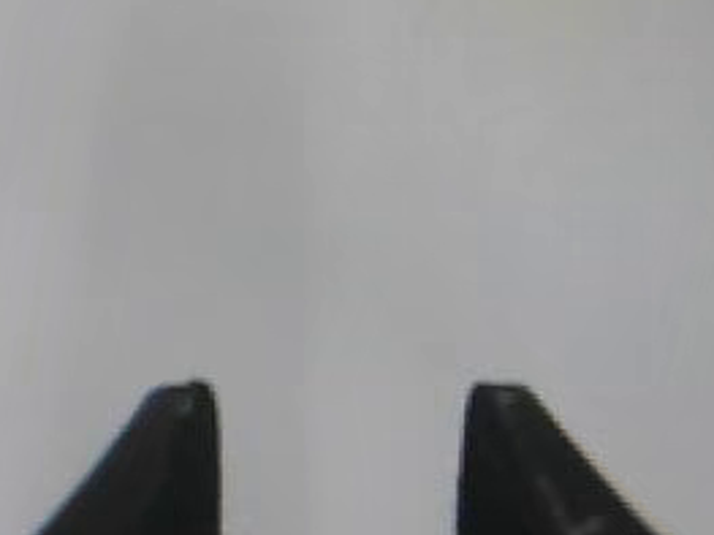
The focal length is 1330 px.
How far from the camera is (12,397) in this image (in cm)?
32.6

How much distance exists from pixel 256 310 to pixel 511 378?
0.07 metres

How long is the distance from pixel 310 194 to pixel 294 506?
91 mm

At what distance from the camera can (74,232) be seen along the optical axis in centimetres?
35.6

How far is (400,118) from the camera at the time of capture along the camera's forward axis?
0.38 metres

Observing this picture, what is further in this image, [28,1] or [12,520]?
[28,1]

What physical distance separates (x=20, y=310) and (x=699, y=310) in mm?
172

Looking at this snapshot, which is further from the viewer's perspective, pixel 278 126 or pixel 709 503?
pixel 278 126

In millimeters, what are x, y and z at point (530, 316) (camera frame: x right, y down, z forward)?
(44, 12, 342)

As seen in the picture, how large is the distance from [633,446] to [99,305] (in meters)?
0.14

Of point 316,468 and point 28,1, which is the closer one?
point 316,468

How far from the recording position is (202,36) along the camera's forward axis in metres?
0.40

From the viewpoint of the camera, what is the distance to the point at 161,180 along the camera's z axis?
36.8 cm

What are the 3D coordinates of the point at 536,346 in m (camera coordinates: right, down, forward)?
(0.044, 0.019, 0.337)

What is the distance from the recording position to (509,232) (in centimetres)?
35.8

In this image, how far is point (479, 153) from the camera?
375 millimetres

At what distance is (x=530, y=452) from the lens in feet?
0.33

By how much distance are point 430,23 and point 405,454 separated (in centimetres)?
14.8

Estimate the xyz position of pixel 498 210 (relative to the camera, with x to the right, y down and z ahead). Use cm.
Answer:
(3.8, -1.6, 36.2)

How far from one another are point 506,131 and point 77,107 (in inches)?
4.90

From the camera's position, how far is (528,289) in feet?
1.14
